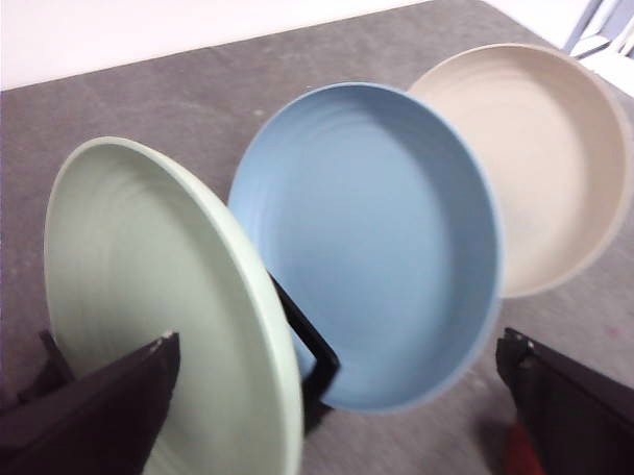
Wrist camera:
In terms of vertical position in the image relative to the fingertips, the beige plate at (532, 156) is further up.
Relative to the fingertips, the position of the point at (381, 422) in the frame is lower.
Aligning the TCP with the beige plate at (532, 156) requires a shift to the right.
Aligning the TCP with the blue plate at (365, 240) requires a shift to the right.
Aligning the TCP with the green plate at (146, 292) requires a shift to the left.
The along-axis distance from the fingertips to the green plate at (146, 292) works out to 4 inches.
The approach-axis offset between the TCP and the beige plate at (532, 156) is 11 inches.
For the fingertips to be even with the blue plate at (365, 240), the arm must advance 7 inches.
